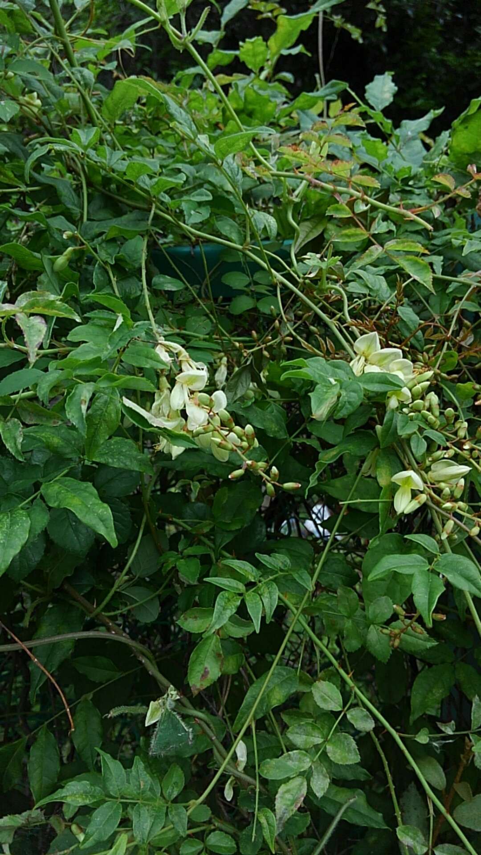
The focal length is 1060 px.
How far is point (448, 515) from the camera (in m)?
0.734
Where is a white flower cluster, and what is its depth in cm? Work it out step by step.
Position in the image: (193, 407)
Edges: (156, 347), (241, 472)
Size in the image = √((241 - 156)² + (472 - 347)²) = 151 px
Actual size ≈ 10.5 cm
Depth = focal length × actual size / size in the image = 1060 × 10.5 / 151 = 73.7 cm
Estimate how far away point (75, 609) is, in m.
0.826
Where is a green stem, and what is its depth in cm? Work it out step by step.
Position in the image: (277, 654)
Edges: (190, 811), (360, 470)
Size in the image = √((360 - 190)² + (811 - 470)²) = 381 px
Actual size ≈ 28.0 cm
Depth = focal length × actual size / size in the image = 1060 × 28.0 / 381 = 77.9 cm
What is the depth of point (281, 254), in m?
0.943
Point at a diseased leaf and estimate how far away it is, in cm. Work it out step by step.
Position in the image: (81, 504)
Edges: (50, 481), (116, 539)
Size in the image = √((116 - 50)² + (539 - 481)²) = 88 px
Actual size ≈ 5.6 cm
Depth = focal length × actual size / size in the image = 1060 × 5.6 / 88 = 67.5 cm
